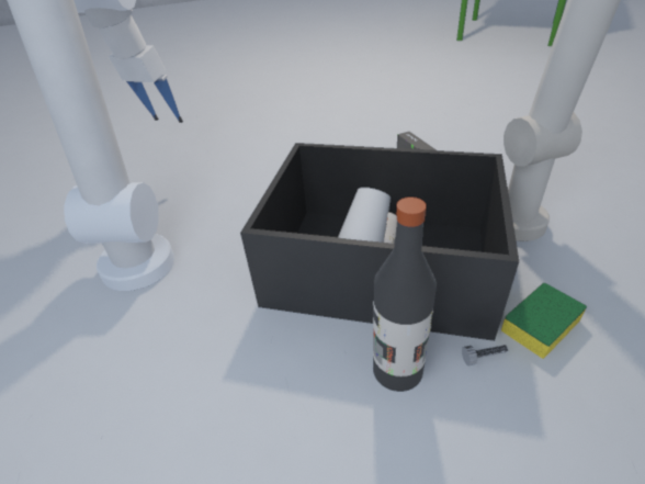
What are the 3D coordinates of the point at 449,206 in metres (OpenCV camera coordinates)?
(0.260, -0.072, 0.871)

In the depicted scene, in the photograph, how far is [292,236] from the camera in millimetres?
637

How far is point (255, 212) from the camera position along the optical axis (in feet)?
2.269

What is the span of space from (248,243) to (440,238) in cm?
41.1

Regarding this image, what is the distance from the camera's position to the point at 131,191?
73.6 cm

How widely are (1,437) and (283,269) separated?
459mm

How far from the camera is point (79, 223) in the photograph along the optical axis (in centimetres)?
73.6

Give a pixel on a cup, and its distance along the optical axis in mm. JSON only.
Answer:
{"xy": [366, 216], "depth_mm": 702}

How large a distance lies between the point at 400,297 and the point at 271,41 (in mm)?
1963

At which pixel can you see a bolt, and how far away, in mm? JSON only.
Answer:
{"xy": [473, 355], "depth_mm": 625}

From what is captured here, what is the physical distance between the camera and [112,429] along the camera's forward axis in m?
0.601

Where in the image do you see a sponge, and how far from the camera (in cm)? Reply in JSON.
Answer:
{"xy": [543, 319], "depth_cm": 65.2}

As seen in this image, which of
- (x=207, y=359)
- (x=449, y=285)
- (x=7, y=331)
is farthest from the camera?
(x=7, y=331)

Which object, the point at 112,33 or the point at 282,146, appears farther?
the point at 282,146

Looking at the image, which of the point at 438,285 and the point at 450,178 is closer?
the point at 438,285

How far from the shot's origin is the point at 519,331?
2.139 ft

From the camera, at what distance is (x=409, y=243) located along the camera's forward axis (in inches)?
18.40

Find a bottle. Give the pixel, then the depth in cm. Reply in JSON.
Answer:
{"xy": [403, 304], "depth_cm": 49.8}

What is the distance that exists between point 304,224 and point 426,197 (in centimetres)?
26.5

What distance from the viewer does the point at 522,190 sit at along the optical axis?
80.5 centimetres

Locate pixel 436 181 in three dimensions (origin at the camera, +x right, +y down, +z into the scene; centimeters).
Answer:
(22.5, -11.9, 84.1)
